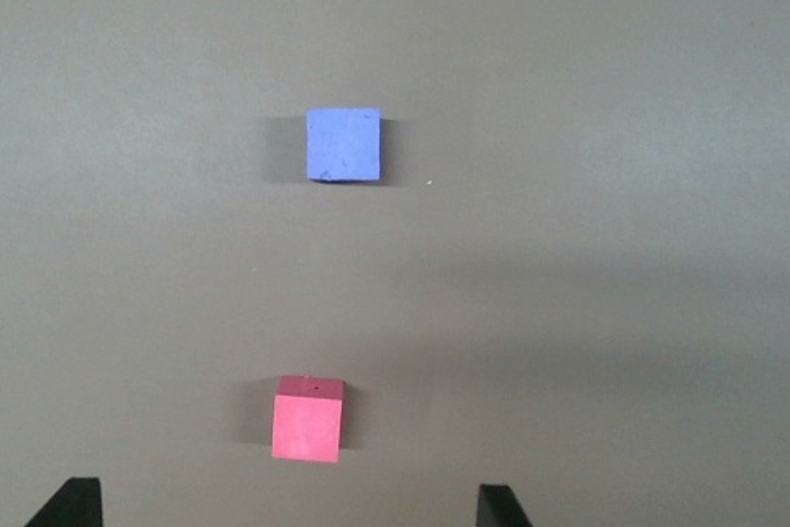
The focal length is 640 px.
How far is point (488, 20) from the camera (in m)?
0.573
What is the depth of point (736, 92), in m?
0.579
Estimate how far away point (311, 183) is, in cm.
59.6
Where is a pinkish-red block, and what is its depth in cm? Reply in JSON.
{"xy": [309, 403], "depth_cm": 56.5}
